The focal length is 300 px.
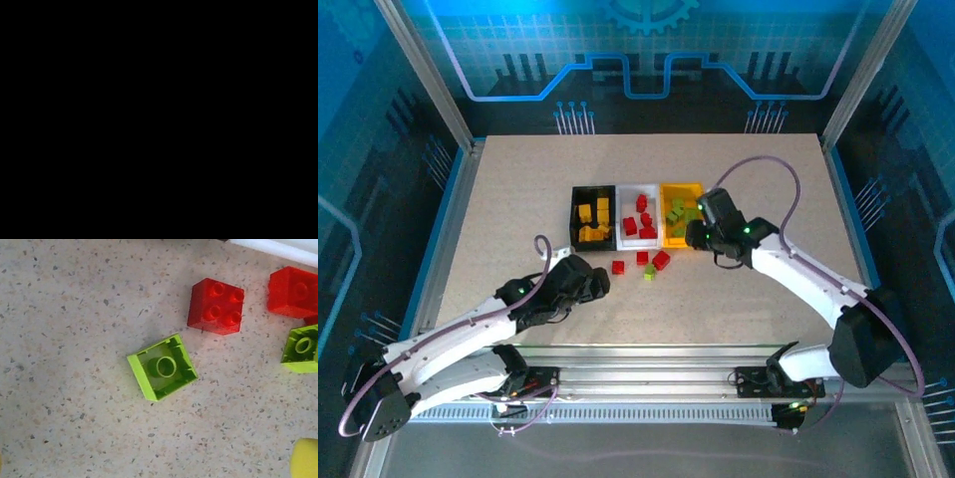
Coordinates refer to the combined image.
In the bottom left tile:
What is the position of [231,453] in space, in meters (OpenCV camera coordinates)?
(0.052, 0.068, 0.220)

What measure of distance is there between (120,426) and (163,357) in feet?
0.17

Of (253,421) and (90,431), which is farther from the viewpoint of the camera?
(253,421)

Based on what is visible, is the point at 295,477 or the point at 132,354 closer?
the point at 295,477

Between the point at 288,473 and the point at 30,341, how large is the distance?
21.2 cm

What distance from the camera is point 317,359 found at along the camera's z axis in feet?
0.71

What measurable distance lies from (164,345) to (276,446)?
122mm

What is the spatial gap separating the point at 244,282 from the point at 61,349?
0.15 metres

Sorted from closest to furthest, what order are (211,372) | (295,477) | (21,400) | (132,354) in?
(295,477) < (21,400) < (132,354) < (211,372)

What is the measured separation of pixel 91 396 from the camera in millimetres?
186

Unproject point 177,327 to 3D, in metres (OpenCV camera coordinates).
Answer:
(0.013, -0.022, 0.211)

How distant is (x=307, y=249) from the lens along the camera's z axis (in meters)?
0.21

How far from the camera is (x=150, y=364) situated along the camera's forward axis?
7.34 inches

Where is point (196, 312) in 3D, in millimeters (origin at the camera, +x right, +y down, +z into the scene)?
(26, -32, 204)

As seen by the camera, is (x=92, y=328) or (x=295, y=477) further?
(x=92, y=328)

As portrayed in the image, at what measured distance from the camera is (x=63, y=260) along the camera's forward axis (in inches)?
7.26

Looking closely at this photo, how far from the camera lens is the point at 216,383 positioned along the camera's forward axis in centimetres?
22.0

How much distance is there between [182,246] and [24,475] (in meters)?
0.18

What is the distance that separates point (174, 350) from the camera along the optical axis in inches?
7.54

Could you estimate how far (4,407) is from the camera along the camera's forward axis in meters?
0.17

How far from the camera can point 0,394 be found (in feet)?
0.55

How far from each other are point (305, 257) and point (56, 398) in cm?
20.0

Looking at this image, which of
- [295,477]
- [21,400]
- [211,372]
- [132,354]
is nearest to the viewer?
[295,477]
